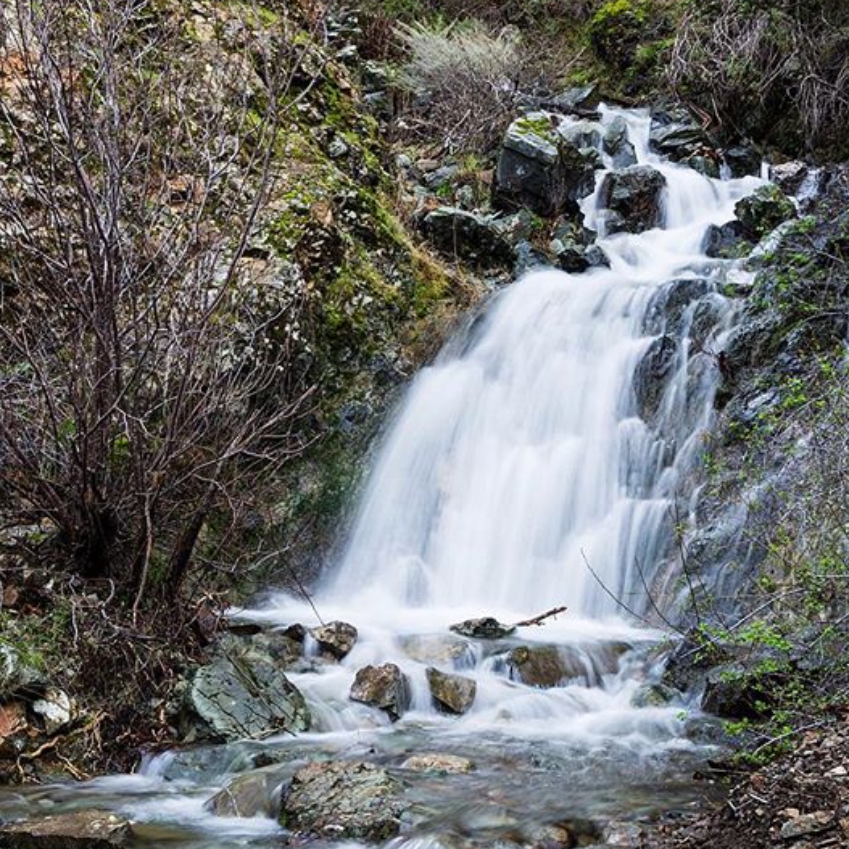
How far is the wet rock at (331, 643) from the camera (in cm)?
659.0
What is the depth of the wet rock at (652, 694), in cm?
590.2
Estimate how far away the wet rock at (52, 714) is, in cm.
519.1
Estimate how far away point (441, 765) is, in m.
5.17
